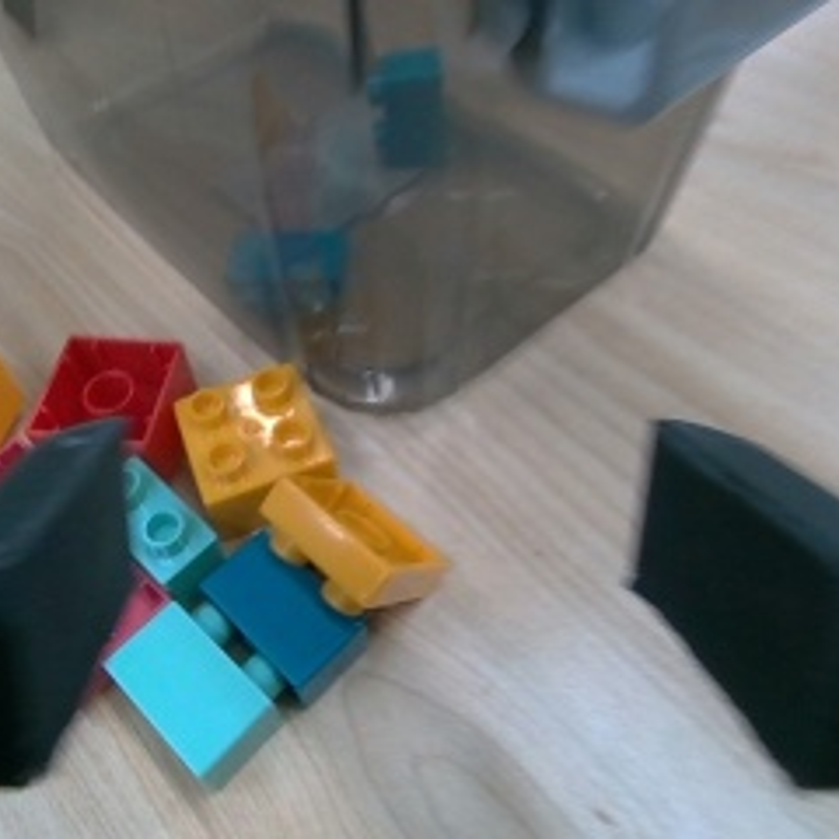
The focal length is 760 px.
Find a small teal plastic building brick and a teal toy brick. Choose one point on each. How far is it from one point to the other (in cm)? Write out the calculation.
Small teal plastic building brick: pixel (260, 589), depth ≈ 15.8 cm
Teal toy brick: pixel (208, 711), depth ≈ 14.6 cm
Difference in the image plane ≈ 2.3 cm
Depth difference = 15.8 - 14.6 = 1.2 cm
Distance = sqrt(difference in the image plane^2 + depth difference^2) = sqrt(2.3^2 + 1.2^2) = 2.6 cm
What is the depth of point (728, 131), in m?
0.256
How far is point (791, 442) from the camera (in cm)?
18.5
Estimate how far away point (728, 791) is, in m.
0.143
